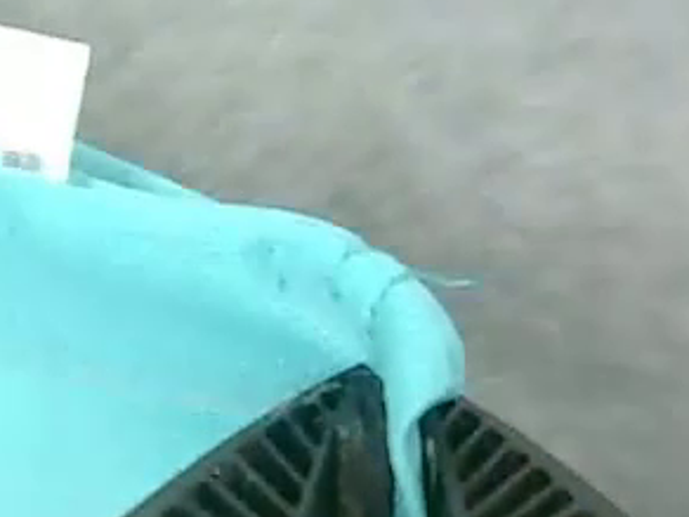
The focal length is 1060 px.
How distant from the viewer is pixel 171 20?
1.198 feet

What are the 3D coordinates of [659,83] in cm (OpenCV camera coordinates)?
(12.6, -7.0, 41.5)

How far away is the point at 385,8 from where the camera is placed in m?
0.388

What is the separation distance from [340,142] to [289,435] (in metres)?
0.259

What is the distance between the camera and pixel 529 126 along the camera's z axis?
0.396 metres

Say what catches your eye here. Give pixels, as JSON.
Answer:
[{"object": "white label", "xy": [8, 95]}]

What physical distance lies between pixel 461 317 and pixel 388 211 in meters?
0.046

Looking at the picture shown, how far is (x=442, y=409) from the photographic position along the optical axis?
0.128 metres

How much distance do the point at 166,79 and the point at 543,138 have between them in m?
0.139

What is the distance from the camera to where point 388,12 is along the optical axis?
1.273ft

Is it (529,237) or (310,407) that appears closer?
(310,407)

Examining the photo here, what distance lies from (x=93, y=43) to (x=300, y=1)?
73 mm

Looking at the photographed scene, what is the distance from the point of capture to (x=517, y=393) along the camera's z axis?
1.225ft

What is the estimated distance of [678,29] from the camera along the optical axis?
423mm

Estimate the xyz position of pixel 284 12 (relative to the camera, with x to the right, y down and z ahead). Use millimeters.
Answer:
(-21, -86, 377)

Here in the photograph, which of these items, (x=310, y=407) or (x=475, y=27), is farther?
(x=475, y=27)

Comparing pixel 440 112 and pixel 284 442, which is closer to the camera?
pixel 284 442

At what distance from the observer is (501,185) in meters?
0.388
